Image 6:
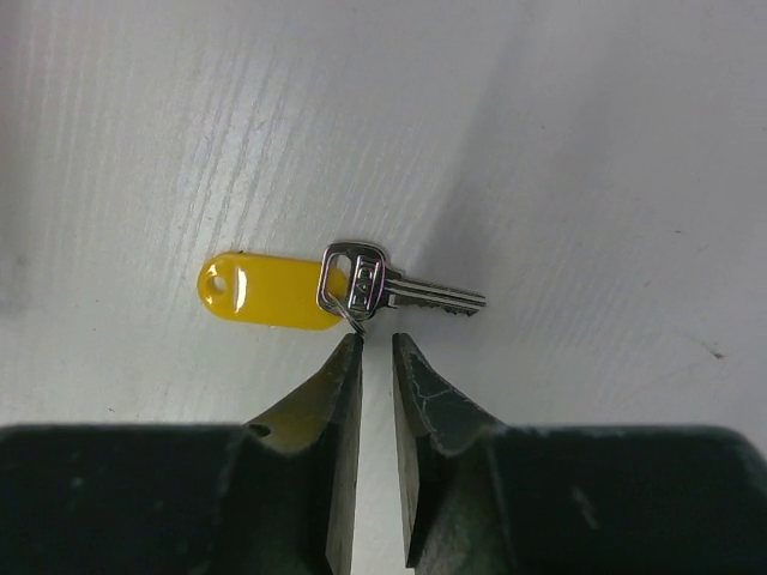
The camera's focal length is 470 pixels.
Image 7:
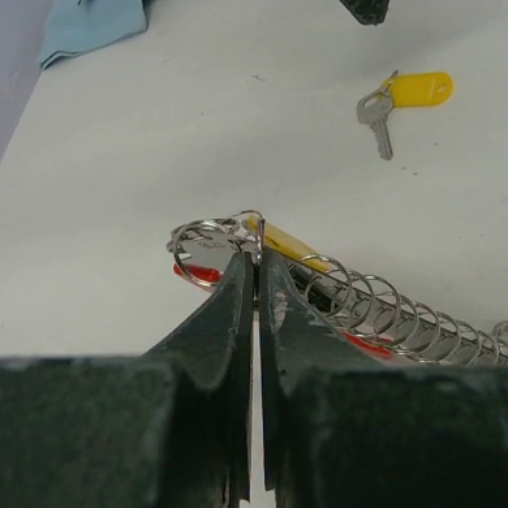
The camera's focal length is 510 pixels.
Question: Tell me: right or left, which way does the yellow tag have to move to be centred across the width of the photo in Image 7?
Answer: left

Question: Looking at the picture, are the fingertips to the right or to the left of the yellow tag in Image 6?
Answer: right

